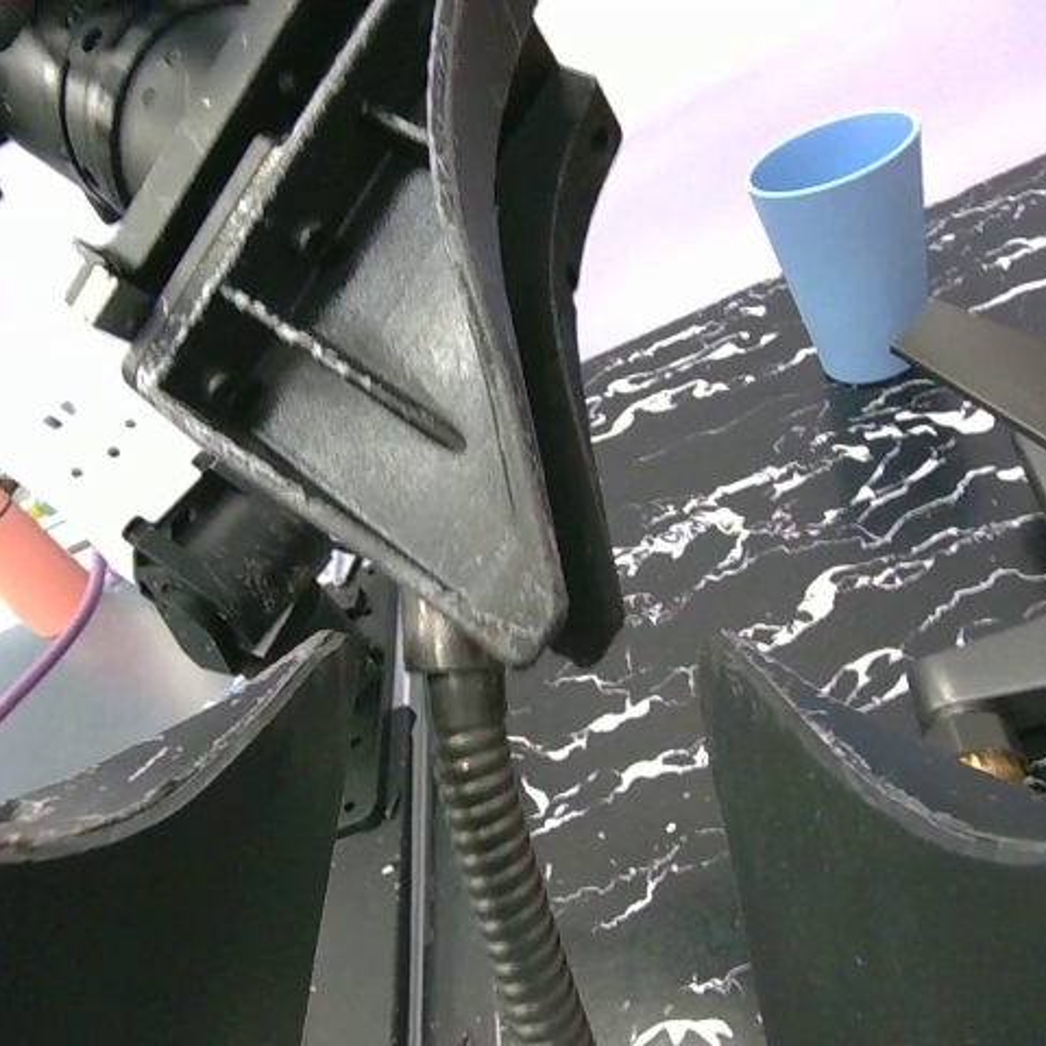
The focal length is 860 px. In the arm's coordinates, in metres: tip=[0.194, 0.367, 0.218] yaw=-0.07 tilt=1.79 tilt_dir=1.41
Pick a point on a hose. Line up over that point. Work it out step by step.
Hose: at (484, 829)
Where the gripper would land: (519, 643)
Offset right in the image ≈ -0.014 m
Offset up in the image ≈ -0.022 m
Image right, in the arm's axes = (cos(yaw), sin(yaw)) = (cos(-0.07), sin(-0.07)) = (0.998, -0.070)
Image up, in the arm's axes = (-sin(yaw), cos(yaw)) = (0.070, 0.998)
Move = offset right × image right + offset up × image up = -0.014 × (0.998, -0.070) + (-0.022) × (0.070, 0.998) = (-0.016, -0.021) m
Target = tip + move = (0.194, 0.367) + (-0.016, -0.021) = (0.178, 0.346) m
Distance to move = √((-0.016)² + (-0.021)²) = 0.026 m
Already lined up (within 0.02 m)? 0.026 ≥ 0.02, so no
